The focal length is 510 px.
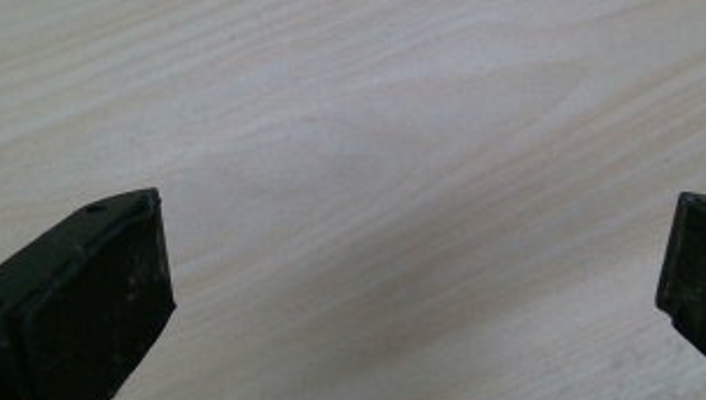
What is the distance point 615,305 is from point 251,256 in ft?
0.38

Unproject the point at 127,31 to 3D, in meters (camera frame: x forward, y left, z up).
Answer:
(0.179, 0.077, 0.058)

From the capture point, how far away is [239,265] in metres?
0.16

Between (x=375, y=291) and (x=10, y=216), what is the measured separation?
12.3 centimetres

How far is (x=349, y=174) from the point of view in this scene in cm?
16.5

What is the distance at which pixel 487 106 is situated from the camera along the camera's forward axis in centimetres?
16.5

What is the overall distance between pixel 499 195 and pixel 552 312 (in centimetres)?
4.0

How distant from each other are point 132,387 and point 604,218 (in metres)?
0.16

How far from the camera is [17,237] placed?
0.560 ft

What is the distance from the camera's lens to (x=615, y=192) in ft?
0.51

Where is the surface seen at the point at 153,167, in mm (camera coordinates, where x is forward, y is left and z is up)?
(171, 66, 11)

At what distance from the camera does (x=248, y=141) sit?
0.17m

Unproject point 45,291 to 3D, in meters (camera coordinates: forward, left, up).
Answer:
(0.064, 0.038, -0.011)

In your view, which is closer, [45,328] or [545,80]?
[45,328]

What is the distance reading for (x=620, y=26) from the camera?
165 millimetres

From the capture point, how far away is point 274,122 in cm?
17.0

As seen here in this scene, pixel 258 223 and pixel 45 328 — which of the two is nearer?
pixel 45 328

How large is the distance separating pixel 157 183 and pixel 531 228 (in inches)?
4.79

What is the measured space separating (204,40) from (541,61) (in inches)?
4.48

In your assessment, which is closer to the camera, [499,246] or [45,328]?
[45,328]

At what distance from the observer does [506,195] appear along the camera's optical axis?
6.28 inches
